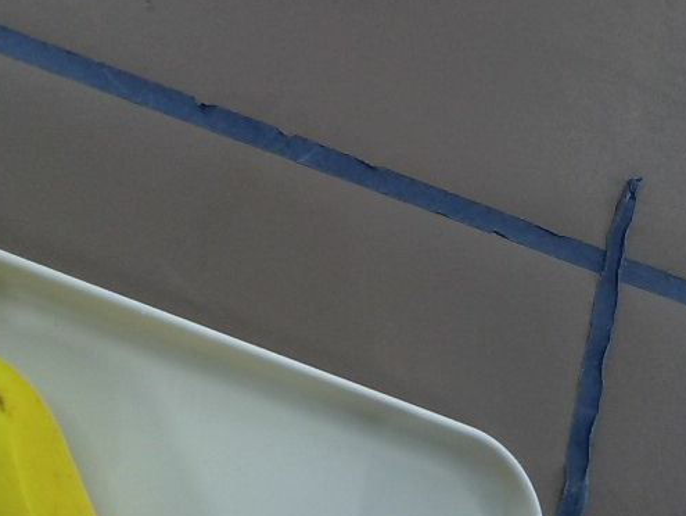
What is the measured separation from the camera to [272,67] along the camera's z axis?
23.7 cm

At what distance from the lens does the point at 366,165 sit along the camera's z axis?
9.27 inches

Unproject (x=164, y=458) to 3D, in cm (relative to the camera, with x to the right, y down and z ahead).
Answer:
(-5.4, 6.1, 20.0)

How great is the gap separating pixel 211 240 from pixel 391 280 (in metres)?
0.064

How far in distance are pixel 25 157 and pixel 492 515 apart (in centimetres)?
19.3

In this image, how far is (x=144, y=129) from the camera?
0.732 ft

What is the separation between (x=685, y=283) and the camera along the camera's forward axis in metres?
0.250

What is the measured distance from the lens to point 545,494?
22.2 cm

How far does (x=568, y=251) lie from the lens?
243mm

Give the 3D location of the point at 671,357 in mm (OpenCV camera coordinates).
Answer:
(125, 38, 243)

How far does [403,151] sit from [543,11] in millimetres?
92

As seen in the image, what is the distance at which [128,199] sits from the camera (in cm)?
21.7

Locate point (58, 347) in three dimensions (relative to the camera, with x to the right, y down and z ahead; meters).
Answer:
(-0.087, 0.027, 0.202)

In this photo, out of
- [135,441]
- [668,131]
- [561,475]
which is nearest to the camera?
[135,441]

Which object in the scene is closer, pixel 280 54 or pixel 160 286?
pixel 160 286

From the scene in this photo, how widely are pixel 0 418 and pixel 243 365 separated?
6.9cm

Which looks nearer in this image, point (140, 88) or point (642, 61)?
point (140, 88)

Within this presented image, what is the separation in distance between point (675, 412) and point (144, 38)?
238 mm

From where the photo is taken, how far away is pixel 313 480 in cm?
20.7

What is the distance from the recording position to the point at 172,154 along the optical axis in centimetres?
22.3

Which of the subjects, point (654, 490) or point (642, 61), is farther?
point (642, 61)

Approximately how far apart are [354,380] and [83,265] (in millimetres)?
95

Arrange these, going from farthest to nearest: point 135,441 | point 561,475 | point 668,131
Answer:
point 668,131
point 561,475
point 135,441
